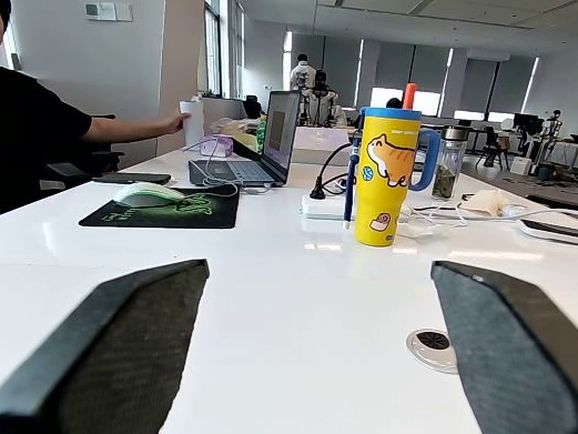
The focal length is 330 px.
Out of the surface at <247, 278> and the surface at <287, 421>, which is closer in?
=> surface at <287, 421>
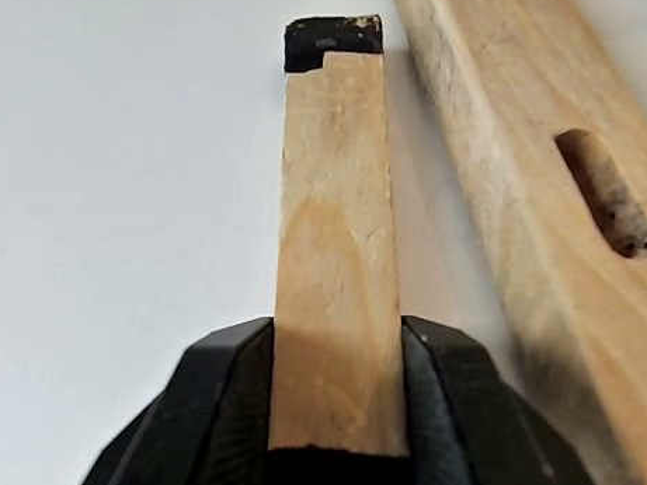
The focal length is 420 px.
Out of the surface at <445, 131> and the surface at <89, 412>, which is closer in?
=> surface at <89, 412>
